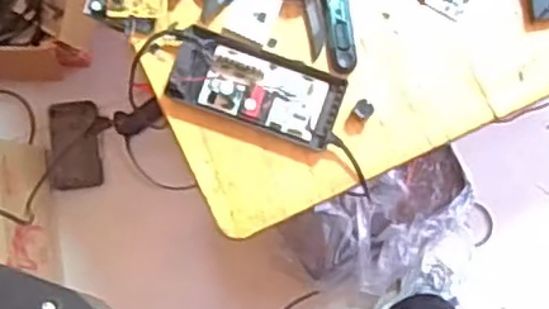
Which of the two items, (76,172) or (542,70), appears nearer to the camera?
(542,70)

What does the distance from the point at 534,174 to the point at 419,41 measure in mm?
604

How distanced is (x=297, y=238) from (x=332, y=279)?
9.0 centimetres

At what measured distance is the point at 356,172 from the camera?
2.747 feet

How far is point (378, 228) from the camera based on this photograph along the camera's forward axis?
4.333ft

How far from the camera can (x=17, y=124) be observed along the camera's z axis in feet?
4.601

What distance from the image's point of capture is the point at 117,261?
1.380m

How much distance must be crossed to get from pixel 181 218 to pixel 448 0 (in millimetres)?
676

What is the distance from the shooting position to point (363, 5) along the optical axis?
0.852 m

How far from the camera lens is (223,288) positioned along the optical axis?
4.417 feet

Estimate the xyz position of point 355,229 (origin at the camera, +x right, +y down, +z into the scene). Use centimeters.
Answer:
(13.5, 12.4, 126.2)

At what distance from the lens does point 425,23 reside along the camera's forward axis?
84.8 centimetres

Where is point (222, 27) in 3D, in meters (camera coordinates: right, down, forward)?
(-0.054, -0.137, 0.842)

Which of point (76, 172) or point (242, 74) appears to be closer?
point (242, 74)

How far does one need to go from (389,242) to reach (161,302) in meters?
0.404

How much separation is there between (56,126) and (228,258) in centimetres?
37.9

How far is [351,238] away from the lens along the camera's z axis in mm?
1260

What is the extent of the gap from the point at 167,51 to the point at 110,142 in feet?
1.836

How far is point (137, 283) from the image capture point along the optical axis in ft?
4.487

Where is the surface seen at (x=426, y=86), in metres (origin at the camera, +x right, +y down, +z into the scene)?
(0.168, -0.075, 0.839)
